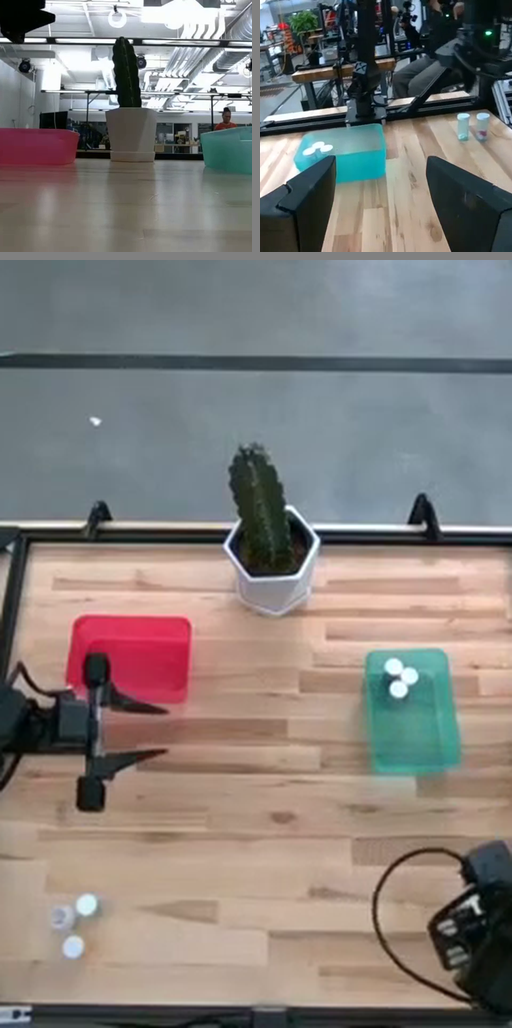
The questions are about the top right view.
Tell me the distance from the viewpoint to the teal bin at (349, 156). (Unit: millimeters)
It's about 439 millimeters away.
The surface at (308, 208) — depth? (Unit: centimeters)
Maybe 6.5 centimeters.
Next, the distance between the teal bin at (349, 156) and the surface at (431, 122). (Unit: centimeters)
Roughly 31.6 centimeters.
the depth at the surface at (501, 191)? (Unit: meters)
That's 0.075 meters.
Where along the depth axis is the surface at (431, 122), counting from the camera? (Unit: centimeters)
67.2 centimeters from the camera.
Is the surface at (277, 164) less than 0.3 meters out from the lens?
no
